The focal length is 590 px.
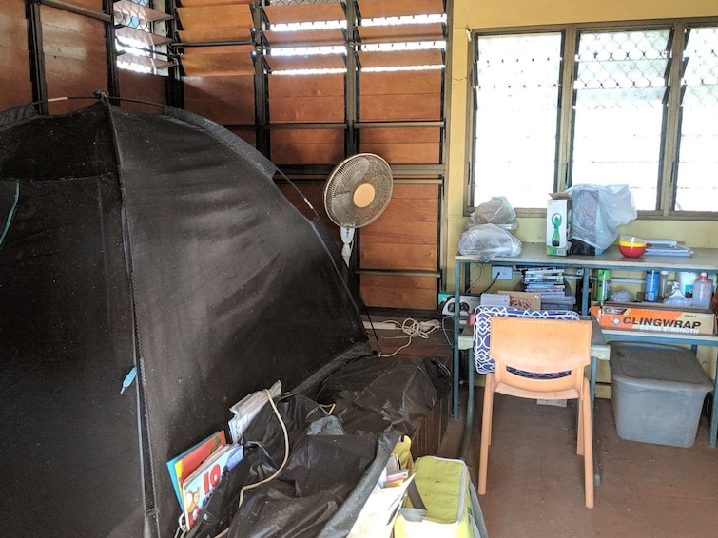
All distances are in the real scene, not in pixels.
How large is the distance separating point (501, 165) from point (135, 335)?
244cm

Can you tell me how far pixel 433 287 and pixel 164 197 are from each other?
6.83 feet

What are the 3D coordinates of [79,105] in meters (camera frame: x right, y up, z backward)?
(-1.46, 0.86, -3.08)

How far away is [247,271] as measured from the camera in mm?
2270

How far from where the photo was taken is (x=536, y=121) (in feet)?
11.0

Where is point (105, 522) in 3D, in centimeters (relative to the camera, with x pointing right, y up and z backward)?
(-71, -70, -163)

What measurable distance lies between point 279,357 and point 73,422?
837 millimetres

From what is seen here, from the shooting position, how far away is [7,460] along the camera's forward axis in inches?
68.7

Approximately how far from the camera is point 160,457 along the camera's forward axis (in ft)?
5.52

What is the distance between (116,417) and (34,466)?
30 centimetres

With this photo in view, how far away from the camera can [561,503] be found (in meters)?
2.43

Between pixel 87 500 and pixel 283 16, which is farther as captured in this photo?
pixel 283 16

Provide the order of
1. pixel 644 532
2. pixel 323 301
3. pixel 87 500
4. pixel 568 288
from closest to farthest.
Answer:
pixel 87 500 < pixel 644 532 < pixel 323 301 < pixel 568 288

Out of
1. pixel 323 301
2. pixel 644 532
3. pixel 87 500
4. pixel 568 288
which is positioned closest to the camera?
pixel 87 500

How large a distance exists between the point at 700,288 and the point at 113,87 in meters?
3.38

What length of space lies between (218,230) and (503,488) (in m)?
1.64

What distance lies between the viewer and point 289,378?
2.41 metres

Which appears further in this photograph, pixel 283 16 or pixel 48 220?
pixel 283 16

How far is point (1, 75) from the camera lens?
8.79ft

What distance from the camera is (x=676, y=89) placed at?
311 cm

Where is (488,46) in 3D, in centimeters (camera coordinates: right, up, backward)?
(75, 129, -338)

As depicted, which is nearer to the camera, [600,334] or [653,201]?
[600,334]

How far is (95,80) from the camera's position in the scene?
128 inches
